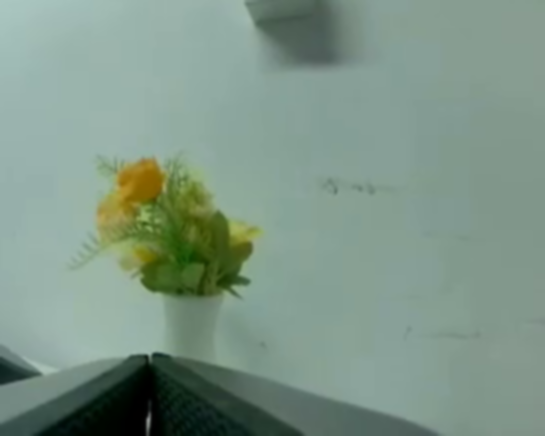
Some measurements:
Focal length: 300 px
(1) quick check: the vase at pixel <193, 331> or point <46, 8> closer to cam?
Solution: vase at pixel <193, 331>
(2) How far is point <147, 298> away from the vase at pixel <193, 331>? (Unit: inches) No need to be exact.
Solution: 7
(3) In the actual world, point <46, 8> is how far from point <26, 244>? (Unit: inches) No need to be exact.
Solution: 21
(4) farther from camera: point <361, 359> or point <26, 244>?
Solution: point <26, 244>
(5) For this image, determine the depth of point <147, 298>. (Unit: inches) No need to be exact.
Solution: 15
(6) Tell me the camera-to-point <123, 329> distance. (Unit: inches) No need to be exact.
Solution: 15
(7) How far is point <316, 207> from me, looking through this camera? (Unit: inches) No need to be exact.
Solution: 14
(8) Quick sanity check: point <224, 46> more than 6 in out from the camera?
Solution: Yes
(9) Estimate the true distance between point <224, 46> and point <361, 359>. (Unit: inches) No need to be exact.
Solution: 16
